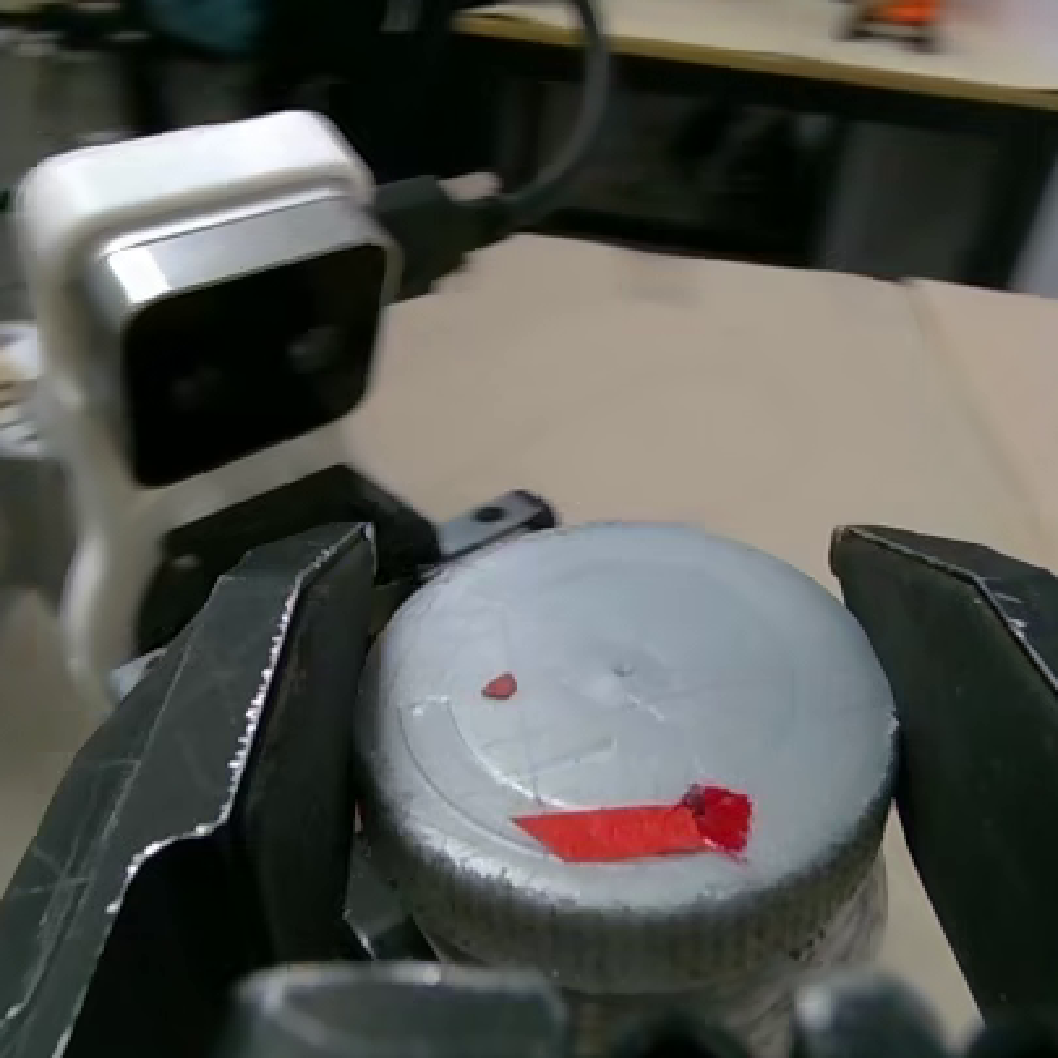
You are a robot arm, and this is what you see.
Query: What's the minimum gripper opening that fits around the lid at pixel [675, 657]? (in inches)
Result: 1.6 in
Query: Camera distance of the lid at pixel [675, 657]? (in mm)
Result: 89 mm
